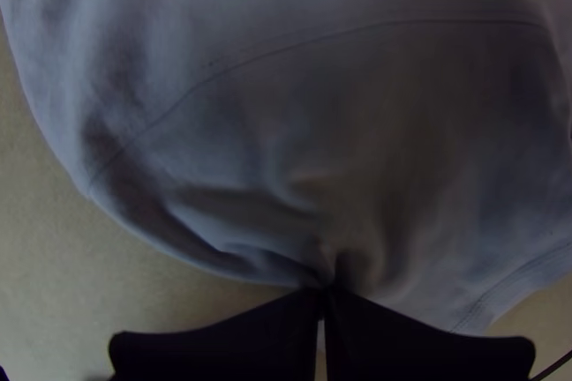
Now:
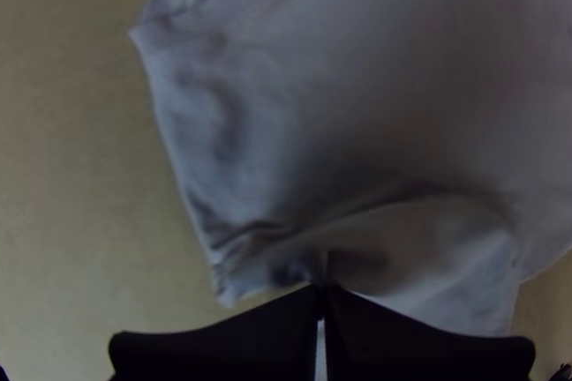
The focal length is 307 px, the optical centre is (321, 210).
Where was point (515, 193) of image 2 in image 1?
[539, 9]
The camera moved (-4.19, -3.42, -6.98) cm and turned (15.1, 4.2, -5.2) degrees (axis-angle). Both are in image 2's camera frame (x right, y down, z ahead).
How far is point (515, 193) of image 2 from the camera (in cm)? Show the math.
Same point in image 1: (539, 9)
Lens distortion: too large to triangulate
Depth by eye ≈ 16.3 cm
